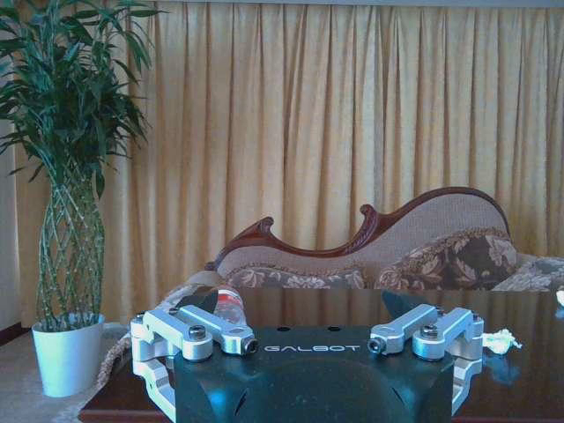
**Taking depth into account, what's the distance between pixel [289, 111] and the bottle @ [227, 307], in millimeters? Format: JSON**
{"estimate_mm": 2177}

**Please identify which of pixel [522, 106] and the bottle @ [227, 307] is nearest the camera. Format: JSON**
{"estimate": "bottle @ [227, 307]"}

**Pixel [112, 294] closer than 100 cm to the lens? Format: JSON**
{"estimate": false}

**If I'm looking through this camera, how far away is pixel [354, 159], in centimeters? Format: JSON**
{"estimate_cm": 245.6}

